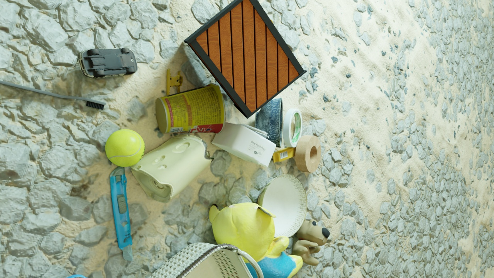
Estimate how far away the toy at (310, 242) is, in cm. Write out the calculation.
Endpoints: (316, 223), (302, 261)
Actual span ≈ 9.8 cm
Span in pixels = √((316 − 302)² + (261 − 223)²) = 40 px
Focal length ≈ 350 px
Depth = focal length × actual span ÷ span in pixels = 350 × 9.8 ÷ 40 = 85.8 cm
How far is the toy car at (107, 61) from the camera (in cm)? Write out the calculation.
Endpoints: (79, 65), (136, 59)
Actual span ≈ 9.8 cm
Span in pixels = √((136 − 79)² + (65 − 59)²) = 57 px
Depth = focal length × actual span ÷ span in pixels = 350 × 9.8 ÷ 57 = 60.2 cm
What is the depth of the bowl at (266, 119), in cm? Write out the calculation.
Endpoints: (278, 98), (278, 147)
Actual span ≈ 11.2 cm
Span in pixels = 147 − 98 = 49 px
Depth = focal length × actual span ÷ span in pixels = 350 × 11.2 ÷ 49 = 80.0 cm
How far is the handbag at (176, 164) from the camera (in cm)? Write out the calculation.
Endpoints: (142, 188), (204, 141)
Actual span ≈ 14.1 cm
Span in pixels = √((204 − 142)² + (188 − 141)²) = 78 px
Depth = focal length × actual span ÷ span in pixels = 350 × 14.1 ÷ 78 = 63.3 cm
